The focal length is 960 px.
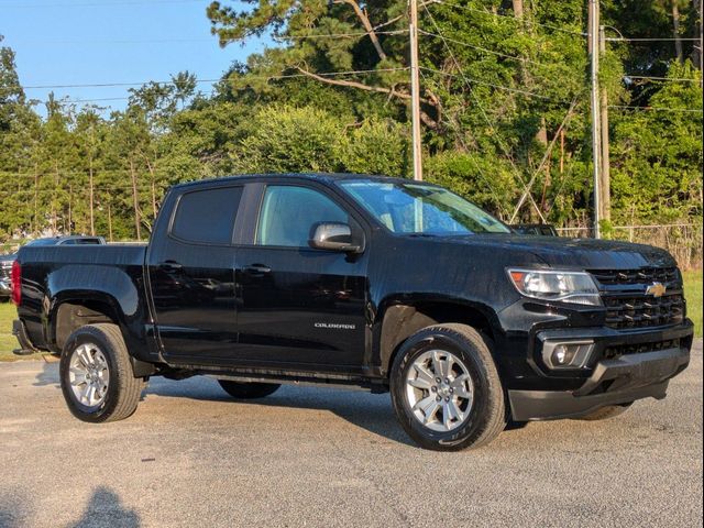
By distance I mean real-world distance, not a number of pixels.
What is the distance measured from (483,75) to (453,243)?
33.4m

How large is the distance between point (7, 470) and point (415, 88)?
22.1m

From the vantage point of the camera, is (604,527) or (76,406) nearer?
(604,527)

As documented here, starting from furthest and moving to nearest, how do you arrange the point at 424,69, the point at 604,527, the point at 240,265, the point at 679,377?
the point at 424,69
the point at 679,377
the point at 240,265
the point at 604,527

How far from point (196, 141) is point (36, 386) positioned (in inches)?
1601

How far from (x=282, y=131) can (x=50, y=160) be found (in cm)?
2074

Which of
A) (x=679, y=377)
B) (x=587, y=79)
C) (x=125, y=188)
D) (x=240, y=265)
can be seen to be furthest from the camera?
(x=125, y=188)

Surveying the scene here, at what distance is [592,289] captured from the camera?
238 inches

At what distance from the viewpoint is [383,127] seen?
39250 millimetres

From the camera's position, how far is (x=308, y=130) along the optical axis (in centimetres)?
3984

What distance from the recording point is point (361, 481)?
5664mm

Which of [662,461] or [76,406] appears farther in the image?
[76,406]

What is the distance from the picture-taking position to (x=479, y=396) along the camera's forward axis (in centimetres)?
611

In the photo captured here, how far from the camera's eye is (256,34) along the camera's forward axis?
43094 millimetres

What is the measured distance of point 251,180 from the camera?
7582 millimetres

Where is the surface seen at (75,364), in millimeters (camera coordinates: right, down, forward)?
(-2361, 859, 8156)

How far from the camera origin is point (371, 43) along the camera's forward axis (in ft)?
147

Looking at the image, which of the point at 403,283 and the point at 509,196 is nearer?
the point at 403,283

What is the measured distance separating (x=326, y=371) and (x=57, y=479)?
6.48 ft

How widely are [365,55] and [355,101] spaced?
2.38 m

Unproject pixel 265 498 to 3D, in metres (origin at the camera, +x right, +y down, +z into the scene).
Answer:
(-0.48, 1.32, 5.36)

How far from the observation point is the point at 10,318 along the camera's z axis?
67.3ft

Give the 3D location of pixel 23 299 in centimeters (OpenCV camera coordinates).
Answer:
(-298, 32, 867)
